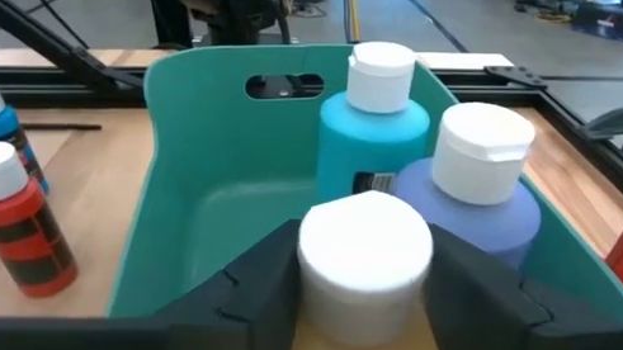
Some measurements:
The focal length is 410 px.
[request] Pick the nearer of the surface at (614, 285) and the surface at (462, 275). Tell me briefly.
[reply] The surface at (462, 275), by the look of it.
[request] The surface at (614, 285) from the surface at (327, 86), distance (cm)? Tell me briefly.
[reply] Around 23 centimeters.
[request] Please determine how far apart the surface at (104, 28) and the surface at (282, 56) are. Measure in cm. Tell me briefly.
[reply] It comes to 317 centimeters.
